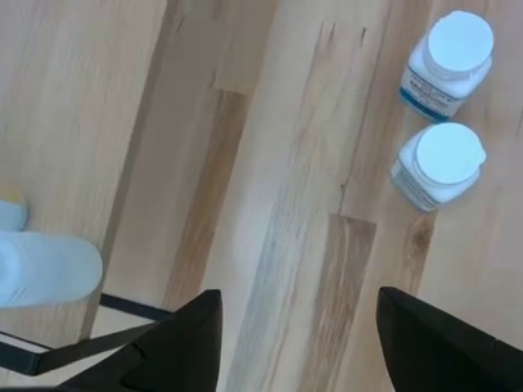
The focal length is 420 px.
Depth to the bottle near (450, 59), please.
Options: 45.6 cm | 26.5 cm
26.5 cm
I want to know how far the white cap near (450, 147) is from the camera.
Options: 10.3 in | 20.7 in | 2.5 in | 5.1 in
10.3 in
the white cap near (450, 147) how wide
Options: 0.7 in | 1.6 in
1.6 in
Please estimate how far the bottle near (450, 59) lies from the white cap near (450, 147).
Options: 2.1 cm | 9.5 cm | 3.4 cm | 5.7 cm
5.7 cm
